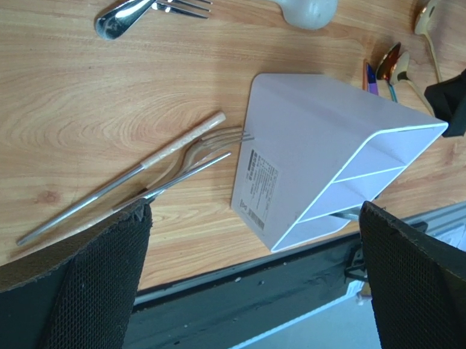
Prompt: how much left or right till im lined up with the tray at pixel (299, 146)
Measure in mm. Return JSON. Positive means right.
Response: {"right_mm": 33}

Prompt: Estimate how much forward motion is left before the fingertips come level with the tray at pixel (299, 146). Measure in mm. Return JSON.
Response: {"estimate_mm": 119}

